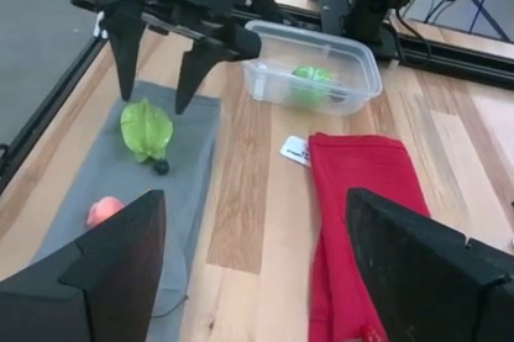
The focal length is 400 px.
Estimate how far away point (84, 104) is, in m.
0.444
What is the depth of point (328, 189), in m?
0.398
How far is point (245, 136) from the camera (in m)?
0.451
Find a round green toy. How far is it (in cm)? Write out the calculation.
Position in the image: (147, 126)
Edges: (142, 162), (149, 101)
Apparent size = √((149 - 142)² + (162 - 101)²) = 61 px
True size ≈ 6.1 cm
Depth = focal length × true size / apparent size = 400 × 6.1 / 61 = 40.0 cm
